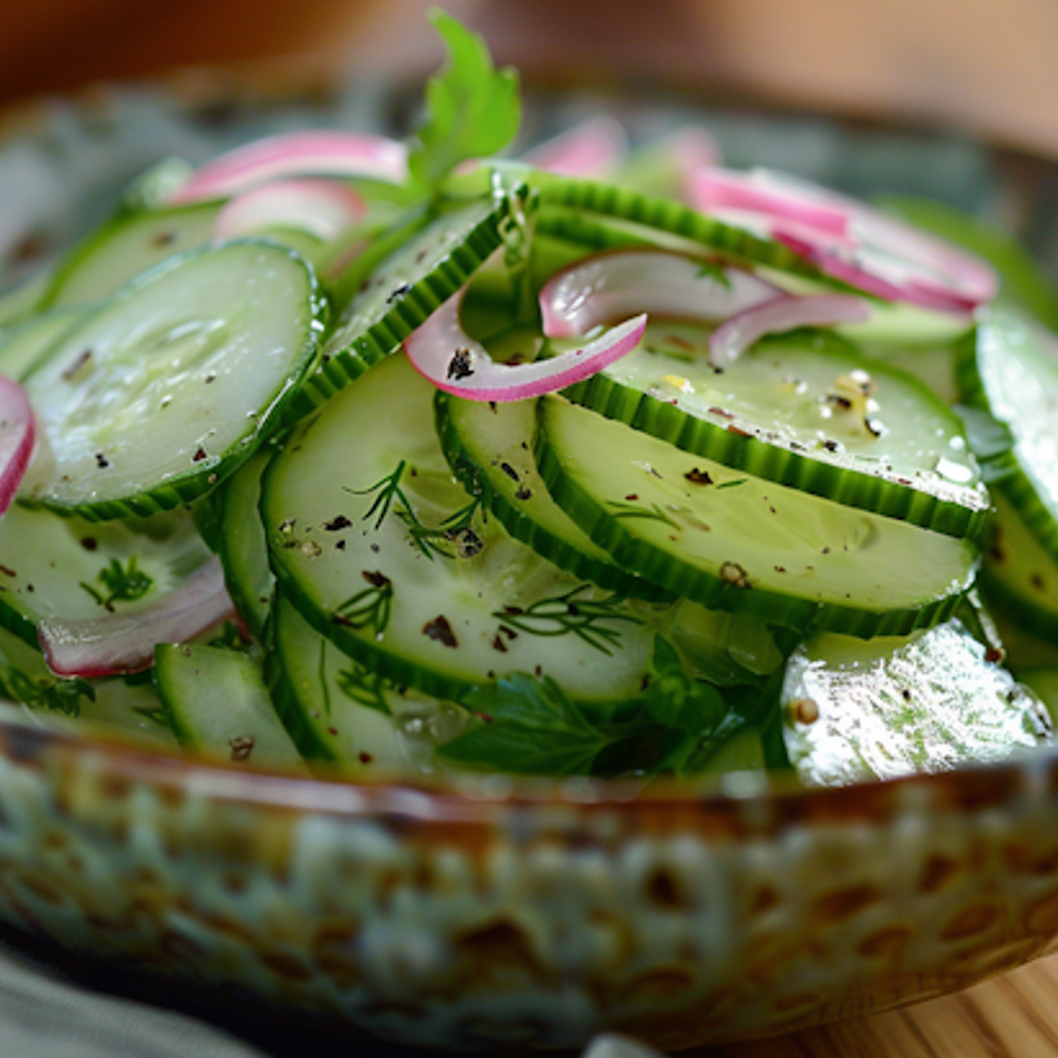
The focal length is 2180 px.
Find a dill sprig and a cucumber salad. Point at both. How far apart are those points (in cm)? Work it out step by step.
Dill sprig: at (570, 619), depth: about 22.1 cm
Cucumber salad: at (531, 469), depth: about 22.5 cm
Difference in the image plane: about 1.6 cm
Depth difference = 22.5 - 22.1 = 0.4 cm
Total distance = sqrt(difference in the image plane^2 + depth difference^2) = sqrt(1.6^2 + 0.4^2) = 1.6 cm
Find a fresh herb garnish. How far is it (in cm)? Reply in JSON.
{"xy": [531, 729], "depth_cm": 21.2}
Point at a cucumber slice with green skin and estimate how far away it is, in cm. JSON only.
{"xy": [745, 531], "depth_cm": 22.2}
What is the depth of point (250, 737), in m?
0.219
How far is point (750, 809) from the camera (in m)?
0.178
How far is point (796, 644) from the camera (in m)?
0.223
